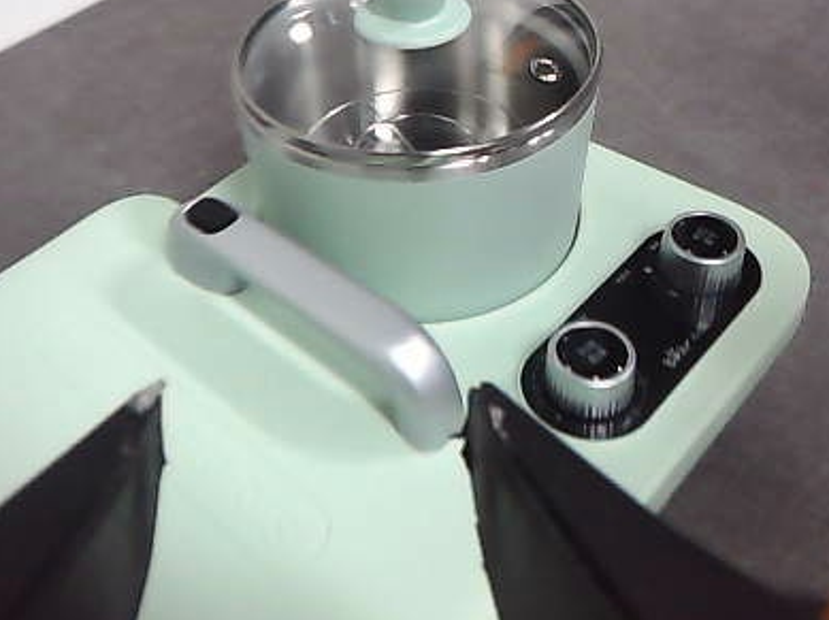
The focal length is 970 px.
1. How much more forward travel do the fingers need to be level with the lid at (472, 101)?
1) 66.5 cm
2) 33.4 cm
2) 33.4 cm
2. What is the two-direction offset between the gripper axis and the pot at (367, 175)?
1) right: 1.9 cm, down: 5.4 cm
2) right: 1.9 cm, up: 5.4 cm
1) right: 1.9 cm, down: 5.4 cm
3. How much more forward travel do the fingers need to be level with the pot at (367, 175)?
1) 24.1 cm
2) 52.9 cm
1) 24.1 cm
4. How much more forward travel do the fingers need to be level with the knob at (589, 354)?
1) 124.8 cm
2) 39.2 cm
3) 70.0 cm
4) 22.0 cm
4) 22.0 cm
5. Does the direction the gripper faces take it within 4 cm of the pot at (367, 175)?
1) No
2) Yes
1) No
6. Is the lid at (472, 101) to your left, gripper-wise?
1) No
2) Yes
1) No
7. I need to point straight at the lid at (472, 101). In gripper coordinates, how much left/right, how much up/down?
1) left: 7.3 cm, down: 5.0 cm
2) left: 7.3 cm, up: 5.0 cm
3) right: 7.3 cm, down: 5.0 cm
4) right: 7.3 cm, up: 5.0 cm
3) right: 7.3 cm, down: 5.0 cm
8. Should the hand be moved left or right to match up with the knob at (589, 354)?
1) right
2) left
1) right
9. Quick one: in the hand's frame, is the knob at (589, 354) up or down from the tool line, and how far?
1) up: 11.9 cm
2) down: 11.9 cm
2) down: 11.9 cm
